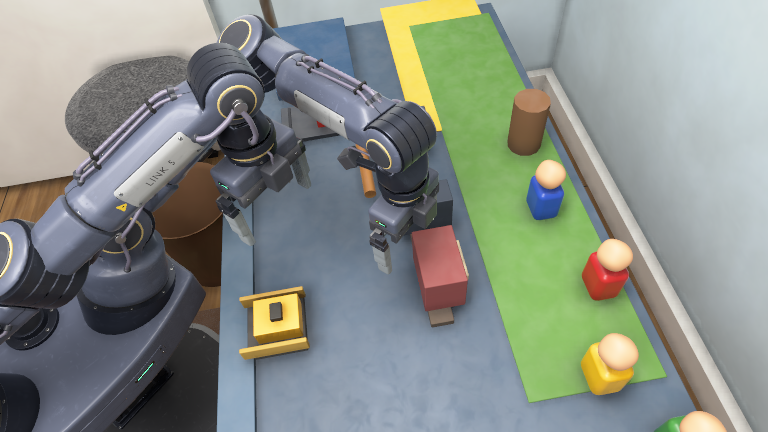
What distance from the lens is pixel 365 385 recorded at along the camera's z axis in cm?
84.2

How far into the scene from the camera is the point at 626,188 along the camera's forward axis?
5.917 feet

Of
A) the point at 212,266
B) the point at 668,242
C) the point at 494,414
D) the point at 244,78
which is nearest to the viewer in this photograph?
the point at 244,78

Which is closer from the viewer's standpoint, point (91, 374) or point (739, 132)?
point (91, 374)

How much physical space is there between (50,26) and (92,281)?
1.29m

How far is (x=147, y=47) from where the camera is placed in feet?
5.96

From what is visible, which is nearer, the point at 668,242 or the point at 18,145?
the point at 668,242

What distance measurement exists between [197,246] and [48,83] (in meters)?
0.86

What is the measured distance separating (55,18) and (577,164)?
1.91 metres

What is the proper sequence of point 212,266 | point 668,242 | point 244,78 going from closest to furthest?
point 244,78, point 668,242, point 212,266

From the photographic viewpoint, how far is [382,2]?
1898 mm

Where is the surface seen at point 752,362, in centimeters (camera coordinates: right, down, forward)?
(93.0, 37.0, 132.5)

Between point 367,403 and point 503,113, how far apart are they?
2.276ft

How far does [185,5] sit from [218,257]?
83.3 centimetres

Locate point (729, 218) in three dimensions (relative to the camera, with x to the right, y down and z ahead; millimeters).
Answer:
(867, 6, 1317)

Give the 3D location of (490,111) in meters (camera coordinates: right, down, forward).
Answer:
(0.239, -0.235, 1.180)

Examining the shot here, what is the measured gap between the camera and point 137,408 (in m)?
1.38

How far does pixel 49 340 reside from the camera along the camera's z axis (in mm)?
893

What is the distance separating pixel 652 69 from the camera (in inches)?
60.32

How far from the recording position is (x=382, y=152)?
61.2 centimetres

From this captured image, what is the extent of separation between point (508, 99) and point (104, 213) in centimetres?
90.0

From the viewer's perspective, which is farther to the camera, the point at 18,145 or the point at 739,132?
the point at 18,145

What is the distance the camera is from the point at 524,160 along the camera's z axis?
1.09 metres
